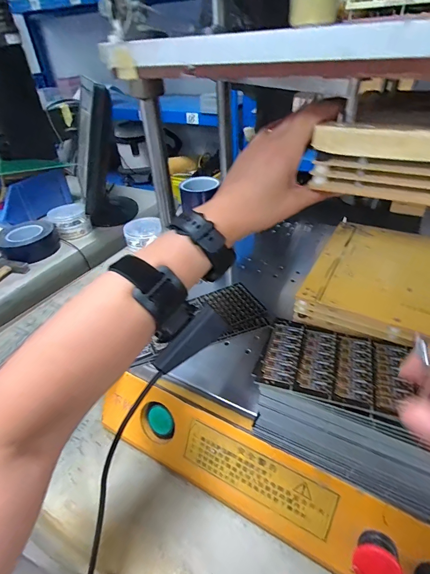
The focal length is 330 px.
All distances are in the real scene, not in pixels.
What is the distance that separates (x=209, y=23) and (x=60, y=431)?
1.736ft

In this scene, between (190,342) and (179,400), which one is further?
(179,400)

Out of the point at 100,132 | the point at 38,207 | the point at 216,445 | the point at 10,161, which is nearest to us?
the point at 216,445

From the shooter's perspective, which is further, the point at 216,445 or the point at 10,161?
the point at 10,161

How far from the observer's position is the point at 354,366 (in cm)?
27.8

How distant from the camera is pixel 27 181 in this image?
952 mm

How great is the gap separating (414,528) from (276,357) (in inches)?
6.75

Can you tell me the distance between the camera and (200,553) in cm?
31.9

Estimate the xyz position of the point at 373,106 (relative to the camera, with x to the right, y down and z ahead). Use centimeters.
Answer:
(14.5, -16.6, 30.0)

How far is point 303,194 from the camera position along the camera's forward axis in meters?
0.287

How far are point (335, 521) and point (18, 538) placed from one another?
0.824 ft

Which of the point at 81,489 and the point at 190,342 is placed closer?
the point at 190,342

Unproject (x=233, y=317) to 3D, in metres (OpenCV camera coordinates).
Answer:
(0.025, 0.042, 0.455)

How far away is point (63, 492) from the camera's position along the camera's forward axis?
367 mm

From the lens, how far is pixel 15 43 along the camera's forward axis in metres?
0.977

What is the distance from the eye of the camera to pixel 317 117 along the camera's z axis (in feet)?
0.837

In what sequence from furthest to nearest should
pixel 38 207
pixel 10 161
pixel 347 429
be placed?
1. pixel 10 161
2. pixel 38 207
3. pixel 347 429

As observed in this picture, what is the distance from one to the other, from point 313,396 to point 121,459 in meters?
0.261

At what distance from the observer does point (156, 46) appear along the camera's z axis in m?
0.242

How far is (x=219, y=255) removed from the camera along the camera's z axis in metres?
0.293

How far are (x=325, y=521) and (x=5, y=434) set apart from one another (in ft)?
0.907

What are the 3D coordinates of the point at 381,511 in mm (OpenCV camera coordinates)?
(139, 187, 273)

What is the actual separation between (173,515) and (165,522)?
0.011 m
